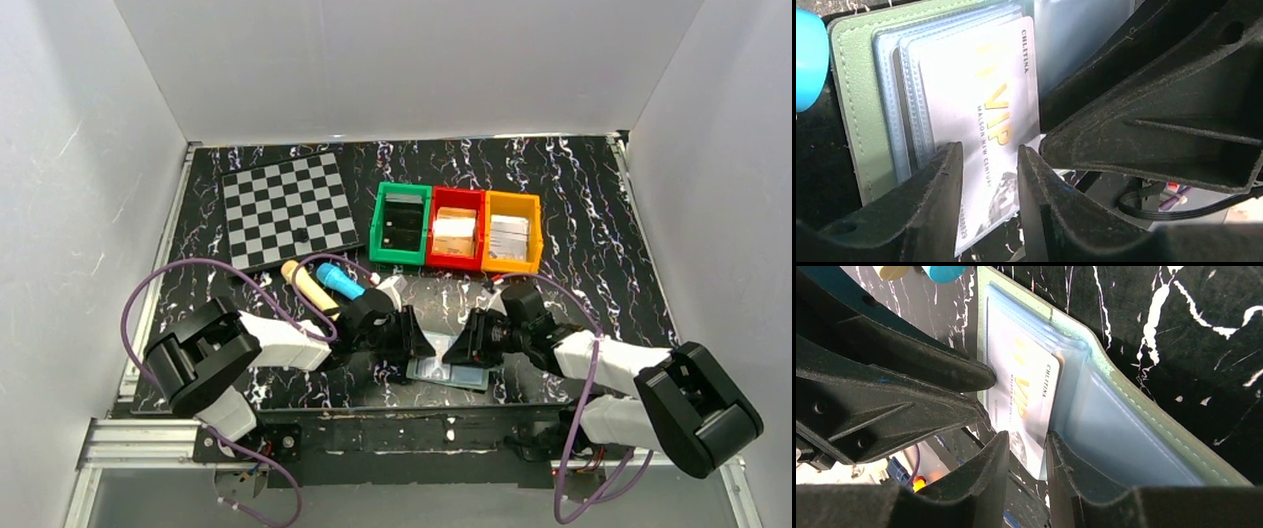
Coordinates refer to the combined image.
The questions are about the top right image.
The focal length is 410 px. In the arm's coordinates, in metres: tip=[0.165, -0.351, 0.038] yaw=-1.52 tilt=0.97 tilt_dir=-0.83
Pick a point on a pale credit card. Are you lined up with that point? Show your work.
Pale credit card: pixel (992, 125)
Going straight down, the gripper lands at: (968, 147)
Error right in the image ≈ 0.012 m
Error up in the image ≈ 0.006 m
Image right, in the arm's axes = (cos(yaw), sin(yaw)) = (cos(-1.52), sin(-1.52)) = (0.051, -0.999)
Image up, in the arm's axes = (-sin(yaw), cos(yaw)) = (0.999, 0.051)
Move = error right × image right + error up × image up = 0.012 × (0.051, -0.999) + 0.006 × (0.999, 0.051) = (0.007, -0.012) m
New position = tip + move = (0.165, -0.351) + (0.007, -0.012) = (0.172, -0.363) m
Length of the move = √(0.007² + (-0.012)²) = 0.014 m
Lined up (within 0.02 m)? 0.014 < 0.02, so yes
